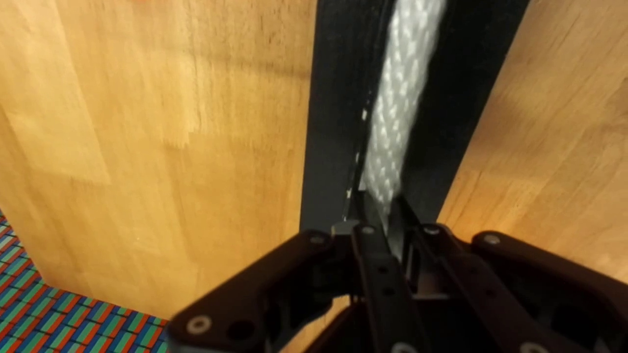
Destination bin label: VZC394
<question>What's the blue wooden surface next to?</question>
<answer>The wooden surface is light brown, not blue.</answer>
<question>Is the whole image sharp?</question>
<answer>No, the image is somewhat blurry, especially the gripper in the foreground.</answer>
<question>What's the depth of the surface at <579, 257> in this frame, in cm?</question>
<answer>Approximately 24.5 cm.</answer>
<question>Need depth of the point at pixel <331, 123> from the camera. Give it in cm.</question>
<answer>Approximately 15.3 cm.</answer>
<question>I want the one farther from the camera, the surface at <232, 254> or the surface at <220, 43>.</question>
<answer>The surface at <232, 254>.</answer>
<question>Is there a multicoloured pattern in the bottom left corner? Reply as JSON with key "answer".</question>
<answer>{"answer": "yes"}</answer>
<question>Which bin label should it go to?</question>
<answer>It should go to the bin labelled VZC394.</answer>
